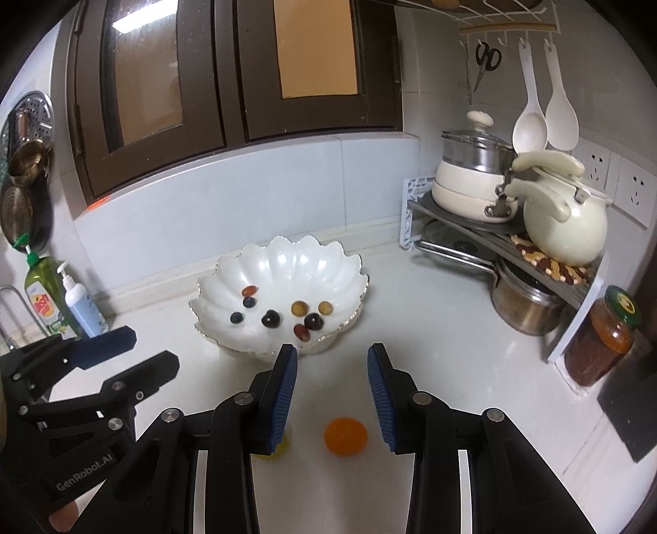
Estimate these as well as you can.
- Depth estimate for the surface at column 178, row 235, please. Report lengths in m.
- 0.427 metres
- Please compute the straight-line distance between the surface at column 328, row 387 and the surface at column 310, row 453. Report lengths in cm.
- 9.2 centimetres
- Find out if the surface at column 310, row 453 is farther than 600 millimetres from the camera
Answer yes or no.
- No
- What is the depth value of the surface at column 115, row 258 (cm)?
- 39.1 centimetres
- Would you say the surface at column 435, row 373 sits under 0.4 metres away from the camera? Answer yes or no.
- Yes
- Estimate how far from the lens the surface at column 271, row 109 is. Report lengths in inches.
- 16.0 inches
